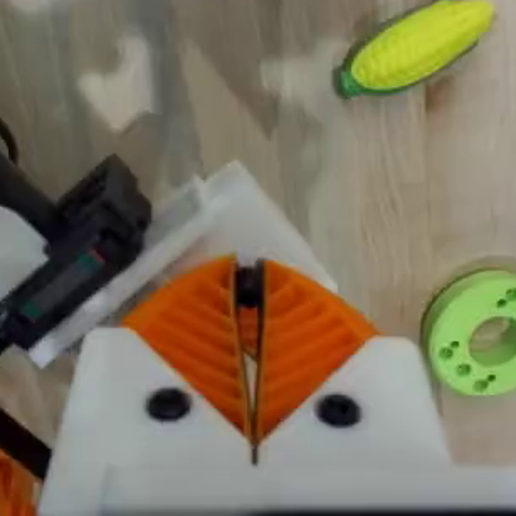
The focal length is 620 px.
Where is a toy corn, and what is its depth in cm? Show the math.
Location: (414, 44)
Endpoints: (335, 85), (492, 7)
Size in pixels = sqrt((492 - 335)^2 + (85 - 7)^2) = 175 px
Actual size: about 9.2 cm
Depth = focal length * actual size / size in pixels = 620 * 9.2 / 175 = 32.6 cm
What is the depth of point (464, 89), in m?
0.367
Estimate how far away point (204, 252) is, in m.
0.191
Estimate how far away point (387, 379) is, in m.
0.147
